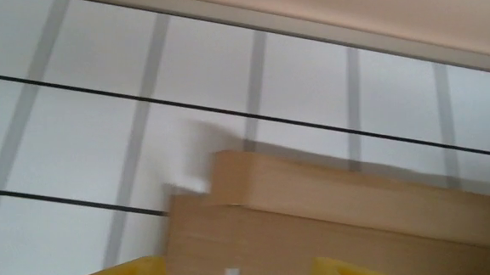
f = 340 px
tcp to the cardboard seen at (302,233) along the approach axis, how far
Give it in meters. Something like 0.155 metres.
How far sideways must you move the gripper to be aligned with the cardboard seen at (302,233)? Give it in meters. Best guess: 0.057 metres right.
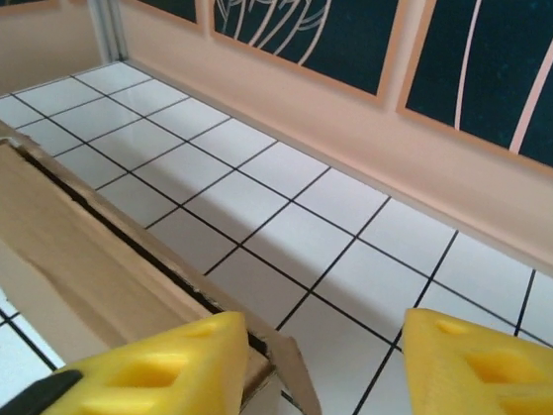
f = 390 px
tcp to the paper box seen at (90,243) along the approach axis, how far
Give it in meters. Something like 0.128 metres.
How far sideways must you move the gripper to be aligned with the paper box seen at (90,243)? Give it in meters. Best guess: 0.140 metres left.
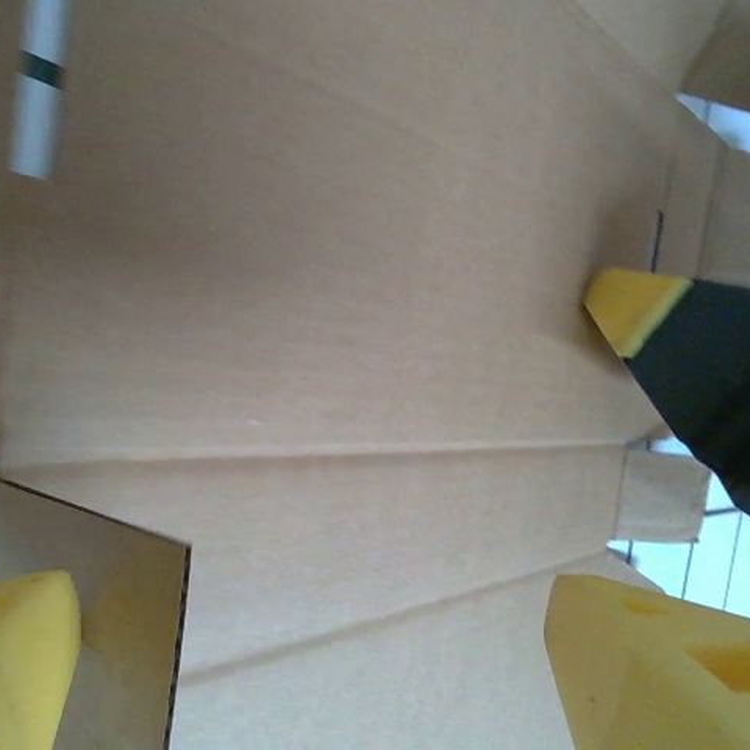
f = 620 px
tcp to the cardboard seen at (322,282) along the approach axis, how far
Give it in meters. Something like 0.082 metres.
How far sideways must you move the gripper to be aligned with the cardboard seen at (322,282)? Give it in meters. Best guess: 0.003 metres right.
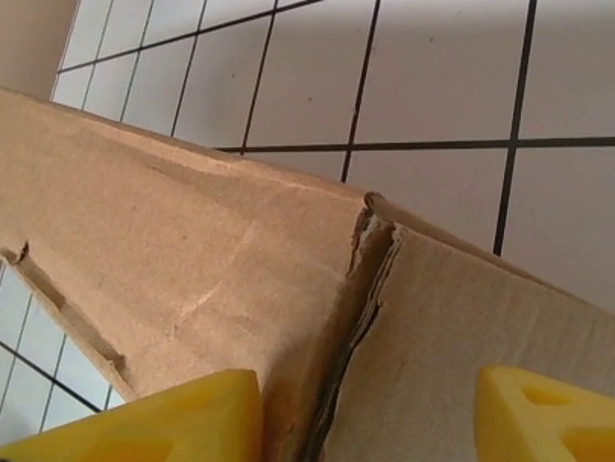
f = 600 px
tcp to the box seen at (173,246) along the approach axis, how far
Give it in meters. Something like 0.040 metres.
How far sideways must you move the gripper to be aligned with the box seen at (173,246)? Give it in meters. Best guess: 0.041 metres left.
